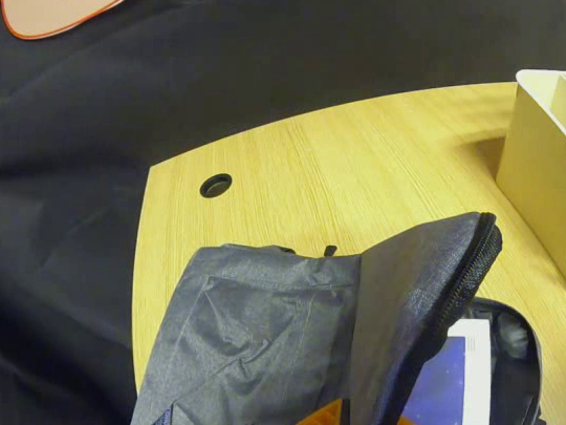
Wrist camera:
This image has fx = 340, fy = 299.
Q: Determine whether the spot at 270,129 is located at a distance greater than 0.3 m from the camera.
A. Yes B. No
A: A. Yes
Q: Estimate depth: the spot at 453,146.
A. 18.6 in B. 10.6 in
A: A. 18.6 in
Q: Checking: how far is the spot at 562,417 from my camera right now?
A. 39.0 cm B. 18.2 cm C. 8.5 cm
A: B. 18.2 cm
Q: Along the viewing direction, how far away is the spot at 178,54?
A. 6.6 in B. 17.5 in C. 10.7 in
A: B. 17.5 in
